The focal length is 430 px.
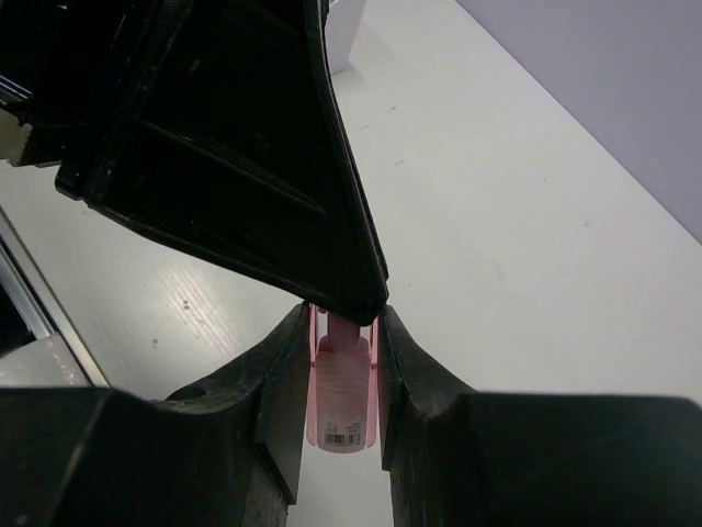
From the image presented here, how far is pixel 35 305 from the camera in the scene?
359 millimetres

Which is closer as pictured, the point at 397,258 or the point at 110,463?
the point at 110,463

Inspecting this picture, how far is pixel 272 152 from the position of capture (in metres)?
0.110

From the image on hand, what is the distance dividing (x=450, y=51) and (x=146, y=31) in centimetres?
64.6

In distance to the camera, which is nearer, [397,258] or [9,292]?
[9,292]

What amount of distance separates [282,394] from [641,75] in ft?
2.167

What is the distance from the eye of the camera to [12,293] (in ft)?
1.171

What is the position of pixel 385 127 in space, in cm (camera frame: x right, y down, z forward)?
(3.1, -16.8, 54.7)

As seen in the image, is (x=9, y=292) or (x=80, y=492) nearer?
(x=80, y=492)

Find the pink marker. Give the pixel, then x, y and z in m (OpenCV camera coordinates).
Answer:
(342,396), at (-0.006, 0.048, 0.152)

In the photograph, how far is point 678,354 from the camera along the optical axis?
0.510m

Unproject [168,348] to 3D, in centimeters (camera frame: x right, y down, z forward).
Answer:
(-16.7, 7.7, 37.3)

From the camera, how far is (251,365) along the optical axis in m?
0.091

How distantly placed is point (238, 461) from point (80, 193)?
0.074m

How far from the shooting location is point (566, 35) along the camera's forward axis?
0.601 meters

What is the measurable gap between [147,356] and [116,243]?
0.113m

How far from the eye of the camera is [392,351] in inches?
3.94

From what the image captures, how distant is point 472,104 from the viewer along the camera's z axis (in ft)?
1.991
